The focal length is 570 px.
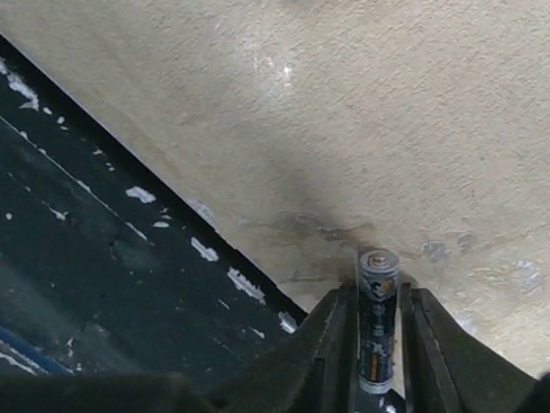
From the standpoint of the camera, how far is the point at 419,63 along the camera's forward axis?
0.120m

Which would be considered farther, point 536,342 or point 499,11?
point 536,342

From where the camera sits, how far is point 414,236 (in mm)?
141

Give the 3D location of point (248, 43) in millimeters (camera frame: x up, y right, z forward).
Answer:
(35, -5, 125)

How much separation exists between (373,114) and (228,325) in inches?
2.79

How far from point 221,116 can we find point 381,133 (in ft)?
0.120

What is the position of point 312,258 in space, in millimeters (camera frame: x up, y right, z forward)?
(-14, 10, 149)

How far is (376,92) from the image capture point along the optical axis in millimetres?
125

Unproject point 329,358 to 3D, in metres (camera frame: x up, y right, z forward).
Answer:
(-0.025, 0.009, 0.093)

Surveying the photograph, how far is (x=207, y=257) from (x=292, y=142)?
38 millimetres

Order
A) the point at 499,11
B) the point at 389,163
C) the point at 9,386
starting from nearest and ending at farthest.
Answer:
the point at 9,386
the point at 499,11
the point at 389,163

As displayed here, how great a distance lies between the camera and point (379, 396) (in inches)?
6.54

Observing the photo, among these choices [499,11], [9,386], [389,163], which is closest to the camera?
[9,386]

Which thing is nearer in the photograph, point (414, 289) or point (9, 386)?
point (9, 386)

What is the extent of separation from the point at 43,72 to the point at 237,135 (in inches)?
1.73

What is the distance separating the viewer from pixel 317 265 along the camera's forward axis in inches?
5.89

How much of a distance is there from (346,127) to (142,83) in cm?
4.6

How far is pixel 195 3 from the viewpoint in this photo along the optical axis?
0.122m

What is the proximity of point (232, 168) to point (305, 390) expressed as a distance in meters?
0.071

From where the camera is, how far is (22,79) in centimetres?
13.6

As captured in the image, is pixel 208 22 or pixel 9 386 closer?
pixel 9 386

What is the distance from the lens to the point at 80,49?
0.432ft

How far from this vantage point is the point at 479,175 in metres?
0.130
